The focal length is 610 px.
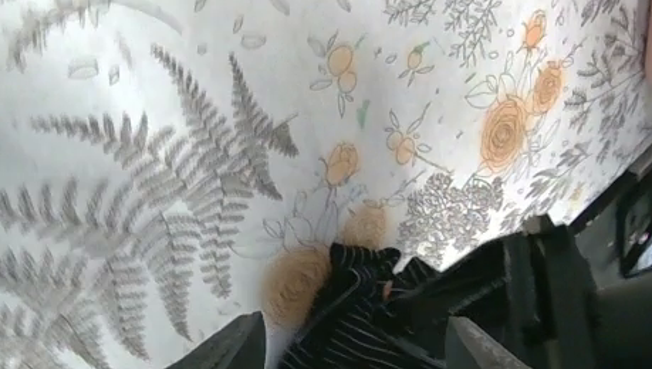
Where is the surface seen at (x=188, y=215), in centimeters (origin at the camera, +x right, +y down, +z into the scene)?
(-5.0, 1.2, 22.7)

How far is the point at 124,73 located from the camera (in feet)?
0.65

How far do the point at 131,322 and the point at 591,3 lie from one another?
302 mm

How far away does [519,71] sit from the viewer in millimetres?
329

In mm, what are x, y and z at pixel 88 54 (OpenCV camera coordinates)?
(-70, -38, 191)

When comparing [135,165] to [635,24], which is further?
[635,24]

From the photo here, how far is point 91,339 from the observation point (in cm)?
21.7

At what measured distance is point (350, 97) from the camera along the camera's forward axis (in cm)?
26.0

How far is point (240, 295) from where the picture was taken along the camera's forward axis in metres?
0.25

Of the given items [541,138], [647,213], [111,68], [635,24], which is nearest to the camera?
[111,68]

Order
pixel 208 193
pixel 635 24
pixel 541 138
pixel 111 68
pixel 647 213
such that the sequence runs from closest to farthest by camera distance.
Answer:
pixel 111 68, pixel 208 193, pixel 541 138, pixel 635 24, pixel 647 213

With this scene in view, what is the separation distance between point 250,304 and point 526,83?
194 mm

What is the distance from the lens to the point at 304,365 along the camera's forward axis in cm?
27.2

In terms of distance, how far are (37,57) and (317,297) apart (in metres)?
0.15

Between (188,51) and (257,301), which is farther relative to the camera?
(257,301)

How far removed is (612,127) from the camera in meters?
0.42

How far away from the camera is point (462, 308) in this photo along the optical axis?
24.8 cm

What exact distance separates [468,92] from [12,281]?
0.22m

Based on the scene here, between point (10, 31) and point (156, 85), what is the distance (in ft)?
0.15

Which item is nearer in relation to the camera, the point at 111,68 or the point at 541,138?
the point at 111,68

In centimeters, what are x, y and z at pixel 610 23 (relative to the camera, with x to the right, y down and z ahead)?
(17.4, -9.8, 37.3)

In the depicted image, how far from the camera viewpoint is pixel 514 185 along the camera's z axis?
1.184ft

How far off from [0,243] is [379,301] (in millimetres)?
150
